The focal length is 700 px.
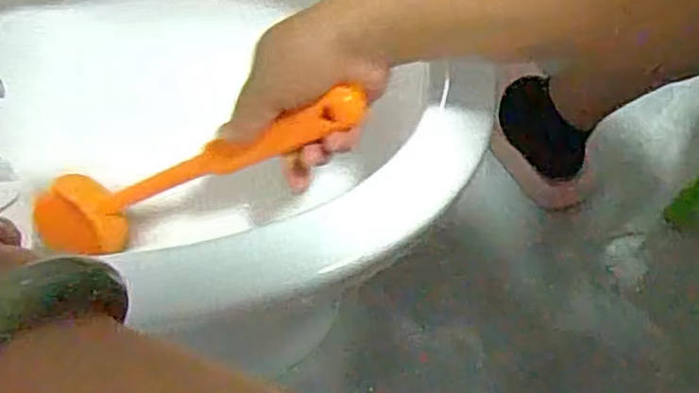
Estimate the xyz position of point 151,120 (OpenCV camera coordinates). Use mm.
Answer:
(-184, -71, 655)

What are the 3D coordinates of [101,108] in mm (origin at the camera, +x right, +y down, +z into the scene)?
(-224, -80, 635)

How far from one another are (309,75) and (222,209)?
242 millimetres

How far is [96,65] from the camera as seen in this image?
2.035 feet

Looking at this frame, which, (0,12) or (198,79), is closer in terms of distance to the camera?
(0,12)

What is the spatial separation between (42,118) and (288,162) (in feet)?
0.905

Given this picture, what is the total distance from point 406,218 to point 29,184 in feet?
1.267

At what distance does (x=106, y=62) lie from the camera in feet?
2.044

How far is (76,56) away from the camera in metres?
0.610

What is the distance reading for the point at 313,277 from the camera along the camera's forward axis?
1.267 ft

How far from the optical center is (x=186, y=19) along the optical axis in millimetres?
616

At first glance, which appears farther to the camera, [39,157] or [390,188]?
[39,157]

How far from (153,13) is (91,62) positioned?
70 millimetres

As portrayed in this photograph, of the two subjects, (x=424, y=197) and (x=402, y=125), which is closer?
(x=424, y=197)

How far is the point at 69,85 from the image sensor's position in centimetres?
61.8

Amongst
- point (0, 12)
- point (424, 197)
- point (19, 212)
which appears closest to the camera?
point (424, 197)

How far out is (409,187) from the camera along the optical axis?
41.2 centimetres

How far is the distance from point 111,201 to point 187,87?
5.56 inches

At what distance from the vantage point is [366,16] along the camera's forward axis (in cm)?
38.6

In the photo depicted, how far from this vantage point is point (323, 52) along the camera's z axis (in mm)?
401

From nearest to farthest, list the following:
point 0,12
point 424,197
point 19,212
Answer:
1. point 424,197
2. point 0,12
3. point 19,212

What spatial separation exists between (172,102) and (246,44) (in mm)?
95

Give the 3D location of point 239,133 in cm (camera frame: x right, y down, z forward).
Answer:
(-7.0, -4.0, 44.9)
